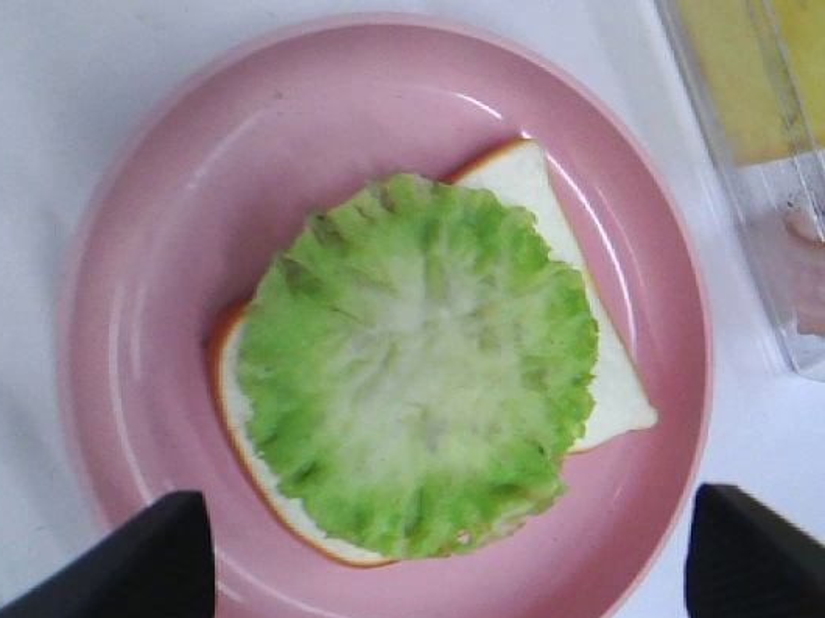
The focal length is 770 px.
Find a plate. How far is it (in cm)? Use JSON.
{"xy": [335, 101], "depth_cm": 24.0}
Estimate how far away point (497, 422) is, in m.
0.245
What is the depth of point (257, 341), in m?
0.219
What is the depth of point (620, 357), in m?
0.265
